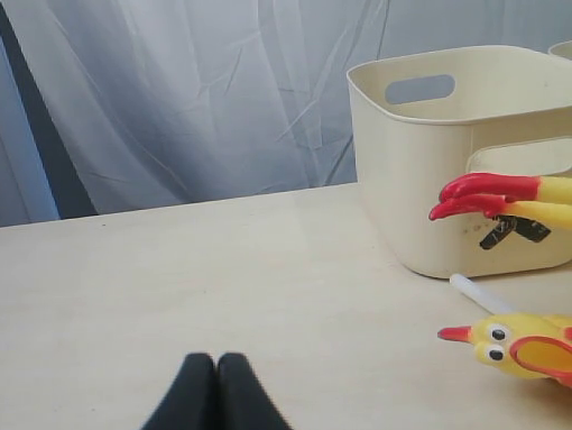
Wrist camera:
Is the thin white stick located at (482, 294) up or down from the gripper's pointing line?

Down.

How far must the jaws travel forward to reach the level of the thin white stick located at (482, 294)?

Approximately 30.0 cm.

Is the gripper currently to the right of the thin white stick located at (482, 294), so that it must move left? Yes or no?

No.

